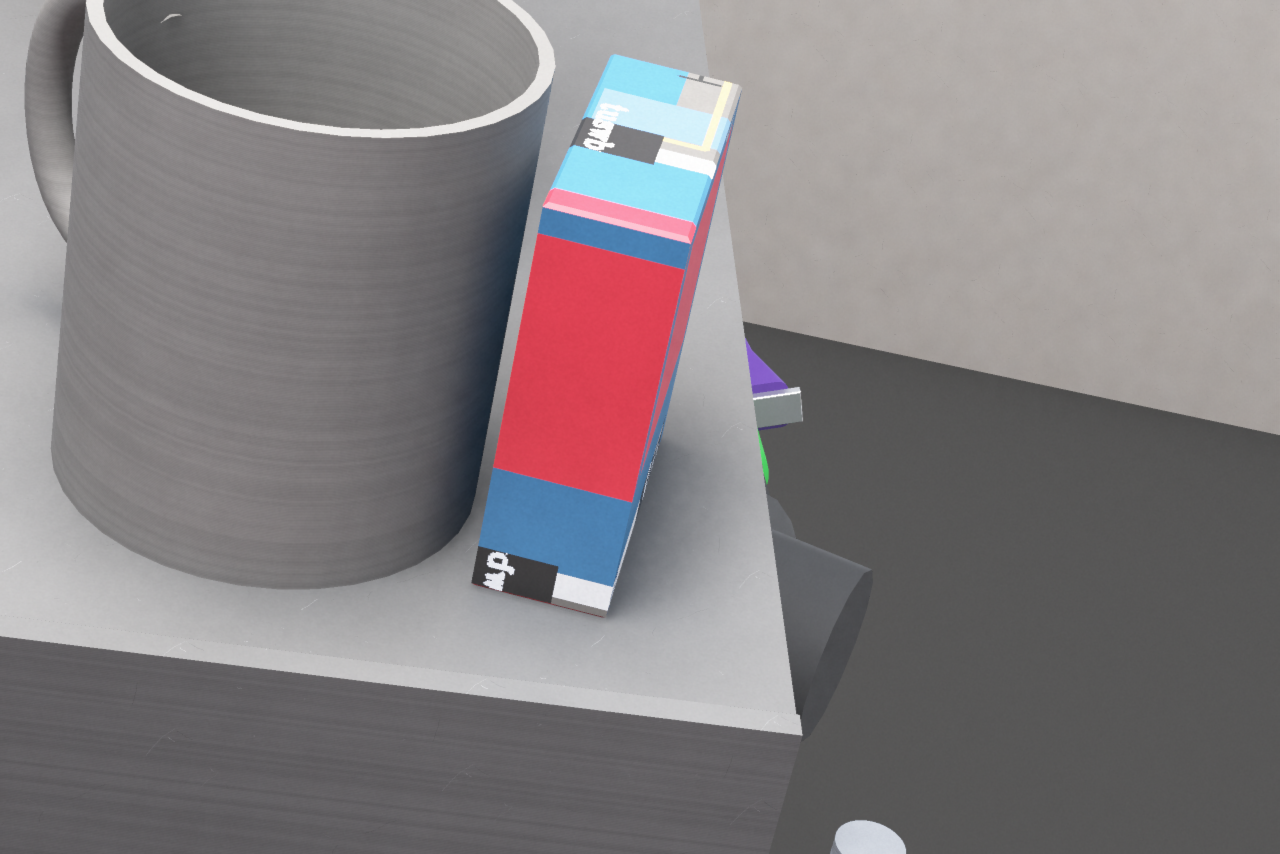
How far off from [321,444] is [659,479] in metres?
0.10

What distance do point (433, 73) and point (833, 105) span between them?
10.565 ft

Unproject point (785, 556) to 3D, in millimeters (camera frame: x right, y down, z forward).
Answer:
(73, 65, 1303)

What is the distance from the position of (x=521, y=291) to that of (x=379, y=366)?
0.458ft

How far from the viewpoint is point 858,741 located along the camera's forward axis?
310.9 centimetres

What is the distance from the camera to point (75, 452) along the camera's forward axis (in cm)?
50.8

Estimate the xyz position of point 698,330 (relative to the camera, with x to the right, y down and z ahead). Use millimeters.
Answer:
(14, -23, 618)

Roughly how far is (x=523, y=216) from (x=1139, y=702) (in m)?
2.89

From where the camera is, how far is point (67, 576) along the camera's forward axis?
494mm

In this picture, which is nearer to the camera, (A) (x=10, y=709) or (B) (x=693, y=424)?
(A) (x=10, y=709)

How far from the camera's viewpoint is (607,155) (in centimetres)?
49.0

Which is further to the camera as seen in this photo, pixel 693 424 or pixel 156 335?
pixel 693 424

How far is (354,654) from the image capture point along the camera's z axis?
0.49 meters

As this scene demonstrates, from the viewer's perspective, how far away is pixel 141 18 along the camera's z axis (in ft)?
1.66

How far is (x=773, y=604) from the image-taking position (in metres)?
0.53

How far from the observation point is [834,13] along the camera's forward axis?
363.7 centimetres

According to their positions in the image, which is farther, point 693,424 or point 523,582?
point 693,424
